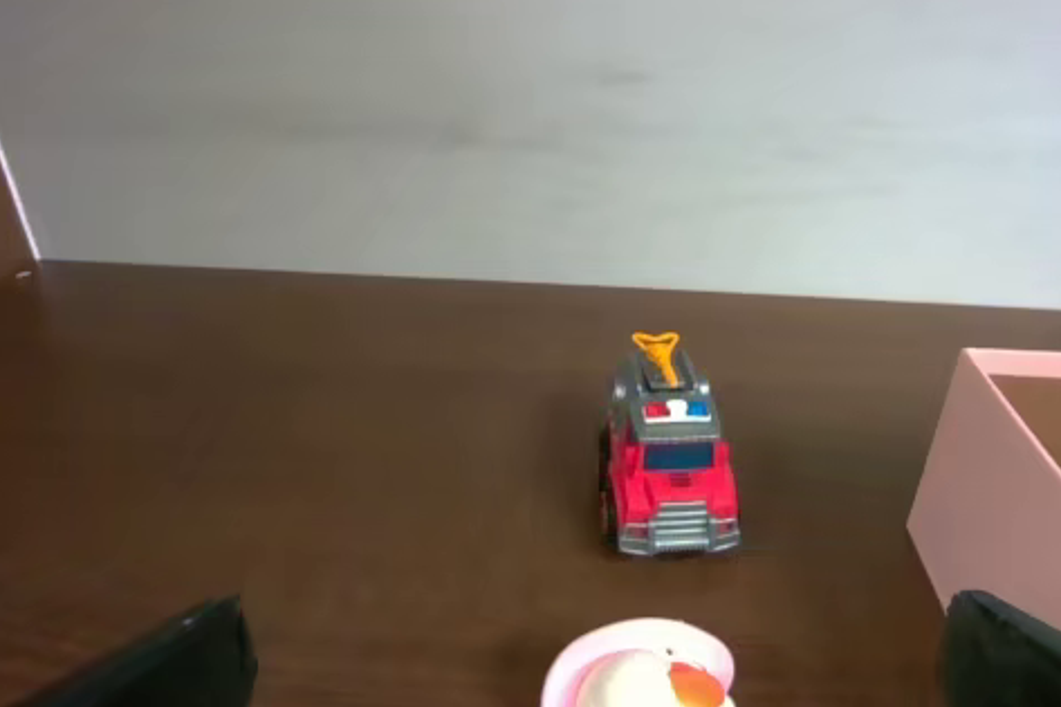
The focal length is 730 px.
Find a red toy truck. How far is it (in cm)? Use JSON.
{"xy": [667, 474], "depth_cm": 33.5}
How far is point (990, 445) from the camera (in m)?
0.293
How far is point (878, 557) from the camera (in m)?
0.349
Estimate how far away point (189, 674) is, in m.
0.082
